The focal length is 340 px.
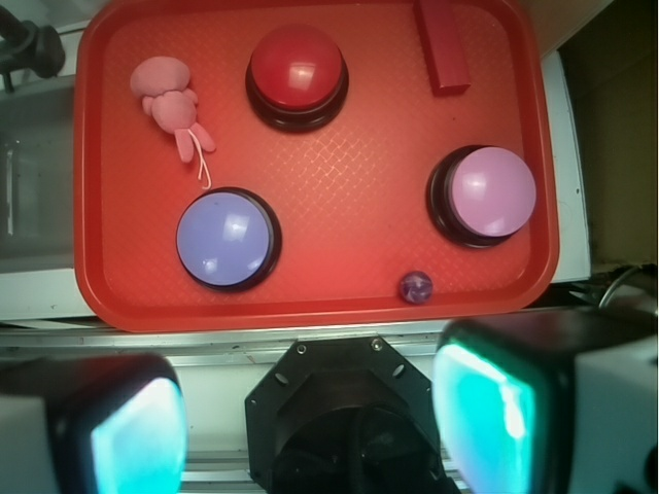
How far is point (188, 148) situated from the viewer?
0.281 m

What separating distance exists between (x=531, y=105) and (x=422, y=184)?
124 mm

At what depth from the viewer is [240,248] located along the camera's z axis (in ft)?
0.836

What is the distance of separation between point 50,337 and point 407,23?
432 mm

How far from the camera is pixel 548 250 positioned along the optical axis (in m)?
0.282

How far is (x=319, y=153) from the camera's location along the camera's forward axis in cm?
29.5

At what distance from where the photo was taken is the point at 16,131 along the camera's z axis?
0.295m

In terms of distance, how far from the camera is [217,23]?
29.7 centimetres

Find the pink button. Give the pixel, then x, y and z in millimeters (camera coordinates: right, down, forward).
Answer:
(491, 191), at (140, -47, 261)

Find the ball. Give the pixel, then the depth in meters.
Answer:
(414, 287), 0.271 meters

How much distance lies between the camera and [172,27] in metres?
0.296

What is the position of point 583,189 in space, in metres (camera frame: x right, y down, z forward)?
(0.255, -0.058, 0.303)

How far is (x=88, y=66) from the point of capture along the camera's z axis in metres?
0.283

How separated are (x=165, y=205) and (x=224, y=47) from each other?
15.1cm

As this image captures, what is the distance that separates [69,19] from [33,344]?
0.310 m

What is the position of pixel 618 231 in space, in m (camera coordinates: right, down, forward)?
(0.273, -0.019, 0.281)
